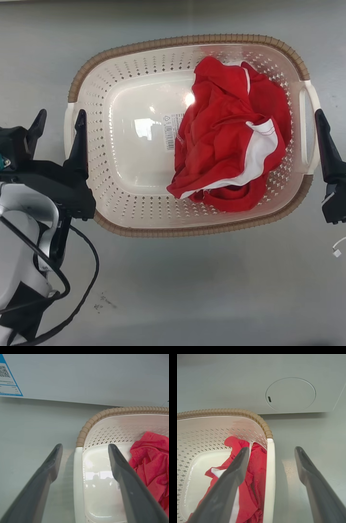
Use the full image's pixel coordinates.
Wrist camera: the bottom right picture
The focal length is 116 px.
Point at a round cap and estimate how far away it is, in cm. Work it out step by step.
Position in the image: (290, 394)
Edge pixels: (265, 395), (315, 394)
Span in the image = sqrt((315 - 265)^2 + (395 - 394)^2) = 50 px
Actual span ≈ 10.9 cm
Distance = focal length * actual span / span in the image = 116 * 10.9 / 50 = 25.3 cm
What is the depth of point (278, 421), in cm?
36.6
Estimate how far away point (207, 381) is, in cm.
22.4
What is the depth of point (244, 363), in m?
0.191
